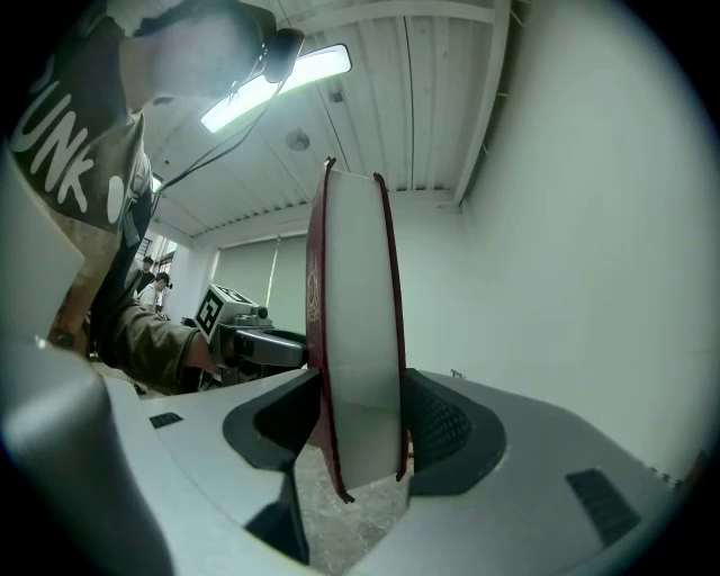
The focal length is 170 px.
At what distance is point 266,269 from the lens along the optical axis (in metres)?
2.68

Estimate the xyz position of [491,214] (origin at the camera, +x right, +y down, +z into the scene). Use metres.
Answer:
(1.359, -0.741, 1.432)

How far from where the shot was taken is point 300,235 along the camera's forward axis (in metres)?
2.69

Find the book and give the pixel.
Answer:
[354,327]

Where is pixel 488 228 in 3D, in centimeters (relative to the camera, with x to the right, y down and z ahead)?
(137.2, -60.5, 151.0)

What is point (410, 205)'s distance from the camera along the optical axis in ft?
7.03

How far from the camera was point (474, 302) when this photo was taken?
5.517ft

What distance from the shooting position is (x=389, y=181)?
2060 millimetres

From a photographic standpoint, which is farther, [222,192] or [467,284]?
[222,192]

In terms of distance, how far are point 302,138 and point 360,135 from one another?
2.070ft

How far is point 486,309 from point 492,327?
20.3 cm

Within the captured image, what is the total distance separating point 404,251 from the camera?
6.622 feet

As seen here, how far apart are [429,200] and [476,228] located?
2.392 feet

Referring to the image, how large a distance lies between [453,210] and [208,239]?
4.79m

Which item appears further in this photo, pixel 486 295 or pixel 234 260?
pixel 234 260

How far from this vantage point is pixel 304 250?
258.5 centimetres

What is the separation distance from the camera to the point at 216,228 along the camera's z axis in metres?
3.06

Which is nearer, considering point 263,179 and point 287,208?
point 263,179
